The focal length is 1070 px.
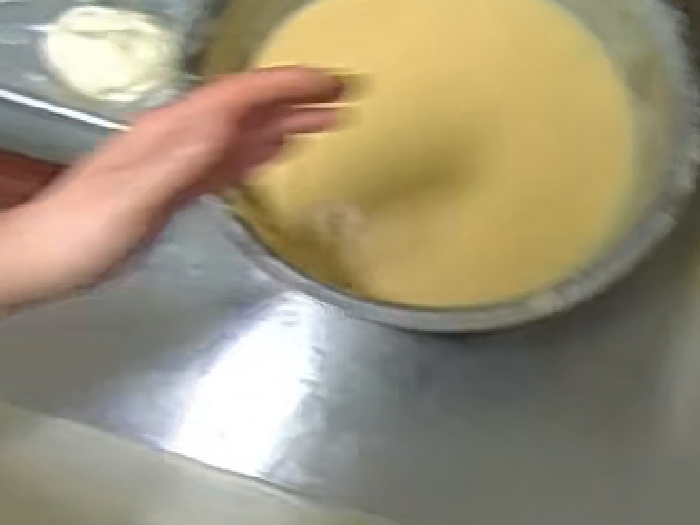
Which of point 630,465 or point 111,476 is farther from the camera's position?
point 630,465

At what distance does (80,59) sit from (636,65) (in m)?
0.391

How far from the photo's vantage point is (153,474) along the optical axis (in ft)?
2.154

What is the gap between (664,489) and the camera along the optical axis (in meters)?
0.720

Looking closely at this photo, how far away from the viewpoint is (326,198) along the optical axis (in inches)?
27.81

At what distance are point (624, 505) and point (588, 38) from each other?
12.63 inches

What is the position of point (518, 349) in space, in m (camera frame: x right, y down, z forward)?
(0.110, 0.056, 0.697)

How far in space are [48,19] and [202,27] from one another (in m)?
0.176

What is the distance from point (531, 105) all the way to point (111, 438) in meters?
0.347

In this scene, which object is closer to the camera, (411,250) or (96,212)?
(96,212)

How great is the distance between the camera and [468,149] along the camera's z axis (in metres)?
0.716

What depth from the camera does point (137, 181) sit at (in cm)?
44.0

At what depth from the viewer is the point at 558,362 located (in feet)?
2.308

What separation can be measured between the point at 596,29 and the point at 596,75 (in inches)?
1.74

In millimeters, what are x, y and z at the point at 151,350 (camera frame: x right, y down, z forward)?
(-124, 55, 678)

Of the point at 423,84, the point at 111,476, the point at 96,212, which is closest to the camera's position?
the point at 96,212

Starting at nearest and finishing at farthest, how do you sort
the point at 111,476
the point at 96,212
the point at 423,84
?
the point at 96,212 → the point at 111,476 → the point at 423,84

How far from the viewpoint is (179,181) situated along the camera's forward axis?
0.440 meters

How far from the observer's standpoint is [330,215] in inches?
27.68

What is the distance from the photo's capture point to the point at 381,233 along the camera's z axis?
2.309ft

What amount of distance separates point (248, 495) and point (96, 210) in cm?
26.5

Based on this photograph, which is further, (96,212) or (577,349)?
(577,349)

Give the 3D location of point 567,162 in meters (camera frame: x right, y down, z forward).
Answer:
(0.144, -0.066, 0.704)
